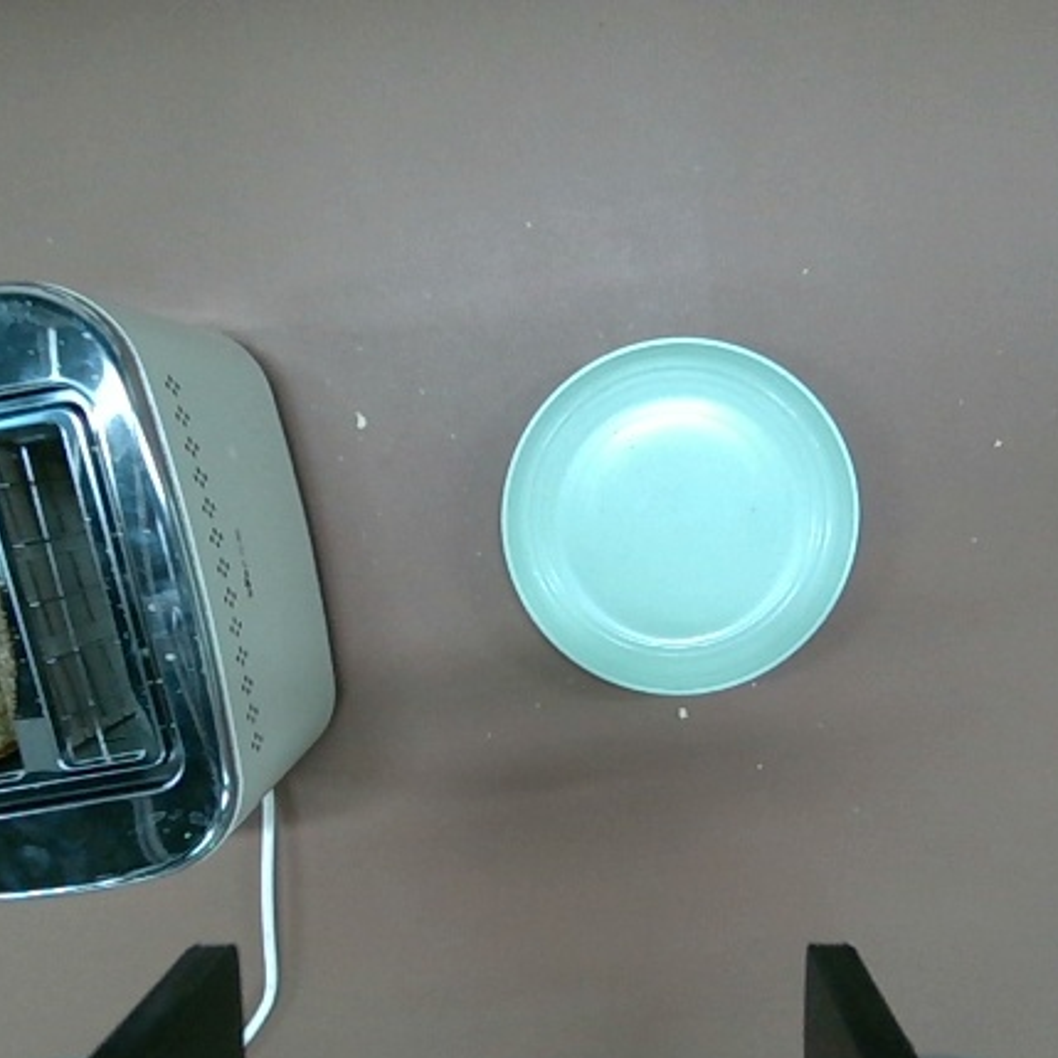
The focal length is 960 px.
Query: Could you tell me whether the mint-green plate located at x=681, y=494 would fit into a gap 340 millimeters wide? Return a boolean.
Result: True
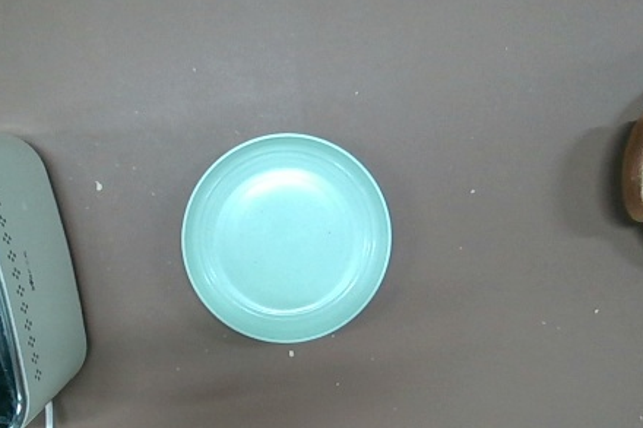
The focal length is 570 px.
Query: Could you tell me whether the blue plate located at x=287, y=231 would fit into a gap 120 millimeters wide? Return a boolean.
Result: False
